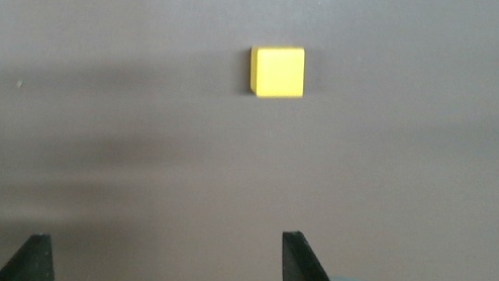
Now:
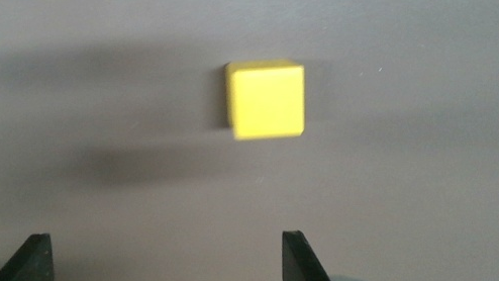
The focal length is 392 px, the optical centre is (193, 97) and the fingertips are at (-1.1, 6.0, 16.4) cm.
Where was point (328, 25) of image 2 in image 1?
[324, 25]
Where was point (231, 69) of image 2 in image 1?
[254, 49]
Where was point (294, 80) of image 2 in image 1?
[297, 58]
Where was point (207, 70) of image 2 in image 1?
[235, 51]
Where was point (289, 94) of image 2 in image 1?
[293, 67]
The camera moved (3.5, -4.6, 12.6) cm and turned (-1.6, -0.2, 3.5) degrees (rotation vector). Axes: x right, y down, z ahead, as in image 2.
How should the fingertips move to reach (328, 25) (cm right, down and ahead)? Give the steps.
Same point in image 1: (324, 25)
Lens distortion: small, but the shift is too small to rely on once the turn is undone
Depth by eye ≈ 31.0 cm
Right of the camera = (x - centre x) * depth / focal length = (328 - 193) * 31.0 / 392 = 10.7 cm
Down from the camera = (y - centre y) * depth / focal length = (25 - 97) * 31.0 / 392 = -5.7 cm
Offset = (right, down, depth) - fingertips = (10.7, -5.7, 31.0) - (-1.1, 6.0, 16.4) = (11.8, -11.7, 14.6) cm
If I closed now, would that point be between the fingertips? no
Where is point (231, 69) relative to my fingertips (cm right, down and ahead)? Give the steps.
Same point in image 1: (254, 49)
Lens distortion: small
Without the rotation = (254, 49) rotated by (1.6, 0.2, -3.5) degrees = (252, 34)
Disparity in y = 34 - 69 = -35 px
Pixels from centre = 34 - 97 = -63 px
Depth = (focal length * move down - pixels from centre * move ahead) / disparity = (392 * (-4.6) - (-63) * 12.6) / (-35) = (-1803.2 - (-793.8)) / (-35) = -1009.4 / (-35) = 28.8 cm
Right of the camera = (x - centre x) * depth / focal length = (231 - 193) * 28.8 / 392 = 2.8 cm
Down from the camera = (y - centre y) * depth / focal length = (69 - 97) * 28.8 / 392 = -2.1 cm
Offset = (right, down, depth) - fingertips = (2.8, -2.1, 28.8) - (-1.1, 6.0, 16.4) = (3.9, -8.1, 12.4) cm
If I closed now, would that point be between the fingertips? no
